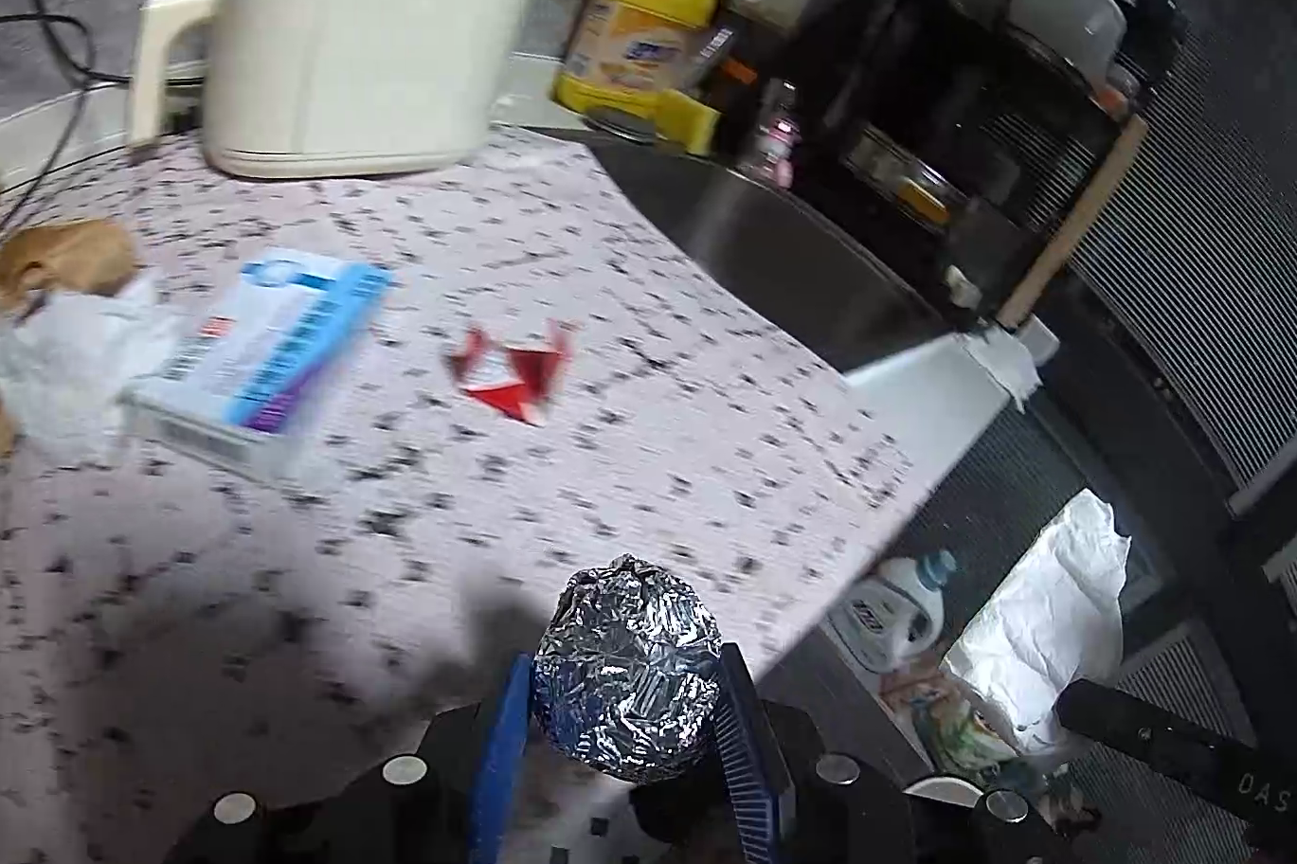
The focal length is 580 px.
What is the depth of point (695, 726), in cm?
10.7
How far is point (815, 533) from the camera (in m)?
0.248
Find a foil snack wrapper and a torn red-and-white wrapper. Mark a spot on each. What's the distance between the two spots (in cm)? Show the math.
Foil snack wrapper: pixel (625, 662), depth ≈ 10.7 cm
Torn red-and-white wrapper: pixel (514, 380), depth ≈ 23.8 cm
Difference across the image ≈ 9.5 cm
Depth difference = 23.8 − 10.7 = 13.1 cm
Distance = √(difference across the image² + depth difference²) = √(9.5² + 13.1²) = 16.2 cm
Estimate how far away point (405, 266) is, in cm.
26.3
